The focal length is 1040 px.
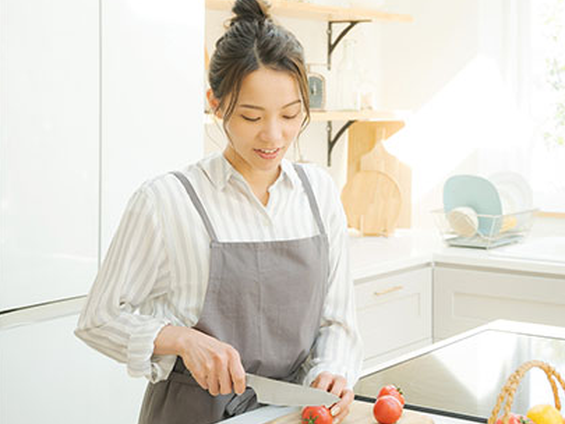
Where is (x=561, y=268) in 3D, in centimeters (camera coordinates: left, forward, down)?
(-94, 345, 19)

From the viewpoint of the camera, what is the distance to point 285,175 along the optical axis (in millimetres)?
1964

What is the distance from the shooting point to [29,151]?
2.54 meters

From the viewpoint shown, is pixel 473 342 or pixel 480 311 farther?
pixel 480 311

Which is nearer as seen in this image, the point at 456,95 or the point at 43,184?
the point at 43,184

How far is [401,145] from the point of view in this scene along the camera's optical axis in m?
4.48

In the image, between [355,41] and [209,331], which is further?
[355,41]

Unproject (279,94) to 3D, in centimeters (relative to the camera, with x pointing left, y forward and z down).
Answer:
(0, 183, -21)

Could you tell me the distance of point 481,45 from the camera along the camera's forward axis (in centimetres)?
432

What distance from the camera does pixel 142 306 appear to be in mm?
1893

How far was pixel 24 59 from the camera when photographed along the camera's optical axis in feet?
8.23

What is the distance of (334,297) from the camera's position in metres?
2.03

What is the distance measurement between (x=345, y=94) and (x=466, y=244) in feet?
2.60

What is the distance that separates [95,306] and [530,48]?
3.02 m

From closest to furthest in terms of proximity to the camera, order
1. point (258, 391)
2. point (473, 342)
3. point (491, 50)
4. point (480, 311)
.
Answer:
1. point (258, 391)
2. point (473, 342)
3. point (480, 311)
4. point (491, 50)

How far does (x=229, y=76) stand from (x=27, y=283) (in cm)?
99

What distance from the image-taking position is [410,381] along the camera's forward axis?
204 cm

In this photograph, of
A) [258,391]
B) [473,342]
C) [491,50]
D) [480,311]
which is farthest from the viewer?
[491,50]

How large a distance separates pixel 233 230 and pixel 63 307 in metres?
0.90

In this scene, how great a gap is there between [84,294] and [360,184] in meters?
1.79

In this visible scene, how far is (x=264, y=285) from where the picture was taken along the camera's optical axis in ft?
6.23

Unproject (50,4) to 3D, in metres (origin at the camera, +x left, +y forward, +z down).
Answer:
(0.55, 2.56, -0.50)

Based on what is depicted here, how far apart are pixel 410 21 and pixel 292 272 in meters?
2.64
